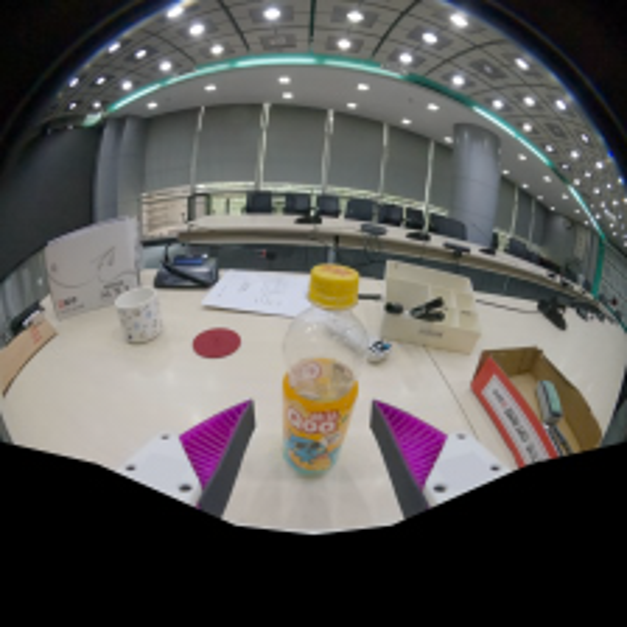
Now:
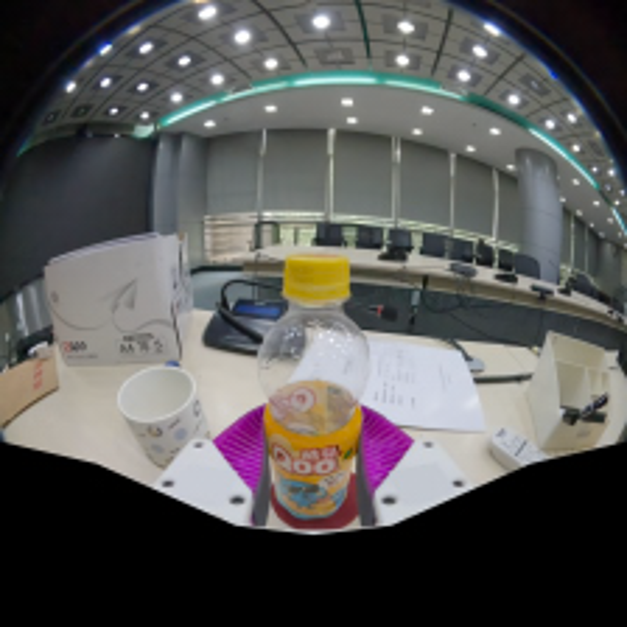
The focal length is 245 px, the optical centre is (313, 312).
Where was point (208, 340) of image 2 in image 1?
[157, 283]
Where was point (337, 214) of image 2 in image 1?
[267, 183]
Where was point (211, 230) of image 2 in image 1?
[148, 207]
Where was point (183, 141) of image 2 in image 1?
[126, 124]
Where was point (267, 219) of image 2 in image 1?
[200, 191]
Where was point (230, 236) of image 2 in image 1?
[165, 210]
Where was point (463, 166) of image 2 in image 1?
[398, 137]
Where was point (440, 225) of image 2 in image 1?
[372, 191]
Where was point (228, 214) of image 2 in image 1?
[163, 189]
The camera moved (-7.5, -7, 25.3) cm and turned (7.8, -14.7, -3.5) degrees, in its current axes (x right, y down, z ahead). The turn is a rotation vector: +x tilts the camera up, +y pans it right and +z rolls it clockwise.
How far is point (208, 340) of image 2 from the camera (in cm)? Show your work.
Match in image 1: (157, 283)
Lens distortion: too large to triangulate
Estimated depth: about 44.7 cm
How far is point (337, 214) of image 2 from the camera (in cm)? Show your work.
Match in image 1: (267, 183)
Lens distortion: too large to triangulate
Estimated depth: about 469.1 cm
